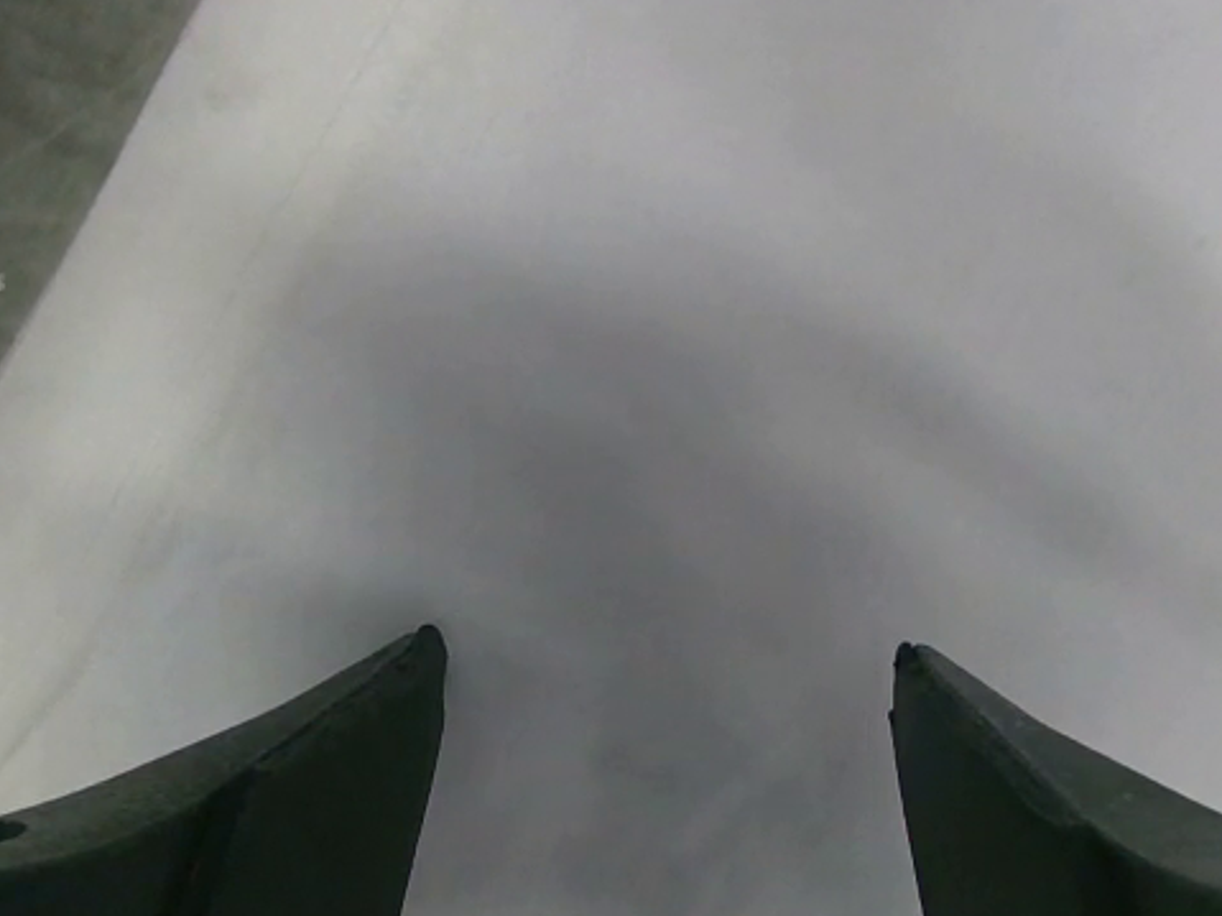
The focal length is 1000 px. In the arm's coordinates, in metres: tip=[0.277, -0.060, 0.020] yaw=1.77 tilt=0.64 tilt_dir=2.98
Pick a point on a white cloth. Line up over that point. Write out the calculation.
White cloth: pixel (695, 317)
Where the gripper would land: (651, 633)
Gap right in the picture ≈ 0.007 m
Gap up in the picture ≈ 0.050 m
Picture right, in the arm's axes = (cos(yaw), sin(yaw)) = (cos(1.77), sin(1.77)) = (-0.198, 0.980)
Picture up, in the arm's axes = (-sin(yaw), cos(yaw)) = (-0.980, -0.198)
Move = gap right · picture right + gap up · picture up = 0.007 · (-0.198, 0.980) + 0.050 · (-0.980, -0.198) = (-0.050, -0.003) m
Target = tip + move = (0.277, -0.060) + (-0.050, -0.003) = (0.227, -0.063) m
Length of the move = √((-0.050)² + (-0.003)²) = 0.050 m
Lined up before the move (within 0.02 m)? 0.050 ≥ 0.02, so no
